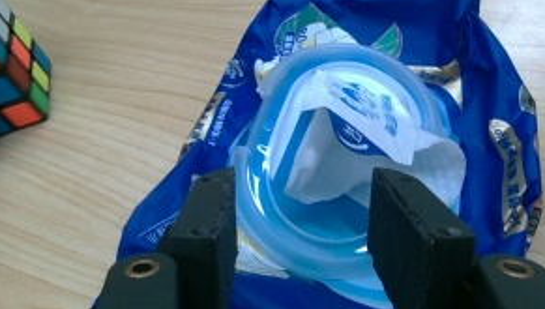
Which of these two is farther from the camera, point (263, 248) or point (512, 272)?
point (263, 248)

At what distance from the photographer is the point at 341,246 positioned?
13.5 cm

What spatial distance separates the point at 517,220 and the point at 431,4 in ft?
0.355

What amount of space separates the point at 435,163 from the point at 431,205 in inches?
2.71

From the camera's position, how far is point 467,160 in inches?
6.54

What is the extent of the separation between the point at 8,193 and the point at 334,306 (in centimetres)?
18.1

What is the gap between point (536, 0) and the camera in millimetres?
231

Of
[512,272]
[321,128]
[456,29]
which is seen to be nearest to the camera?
[512,272]

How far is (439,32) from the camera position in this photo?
7.69 inches

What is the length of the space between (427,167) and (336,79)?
49mm

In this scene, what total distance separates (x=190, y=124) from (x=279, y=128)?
3.10 inches

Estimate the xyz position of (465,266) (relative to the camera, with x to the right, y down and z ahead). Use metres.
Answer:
(0.033, 0.019, 0.069)

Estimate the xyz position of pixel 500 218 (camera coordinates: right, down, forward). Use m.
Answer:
(0.082, 0.023, 0.144)

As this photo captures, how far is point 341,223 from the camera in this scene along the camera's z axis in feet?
0.455

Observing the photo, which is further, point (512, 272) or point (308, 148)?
point (308, 148)

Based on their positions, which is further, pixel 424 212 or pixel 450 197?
pixel 450 197

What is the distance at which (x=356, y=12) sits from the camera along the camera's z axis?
216 mm

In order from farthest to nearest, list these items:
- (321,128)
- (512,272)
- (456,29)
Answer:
(456,29) → (321,128) → (512,272)

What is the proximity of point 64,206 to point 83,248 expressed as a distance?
0.028 metres

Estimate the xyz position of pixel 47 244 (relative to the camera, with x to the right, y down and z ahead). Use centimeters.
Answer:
(-10.4, 4.2, 18.6)

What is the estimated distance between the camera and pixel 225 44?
0.252m

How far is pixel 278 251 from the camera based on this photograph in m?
0.136

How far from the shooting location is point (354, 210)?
0.456 feet
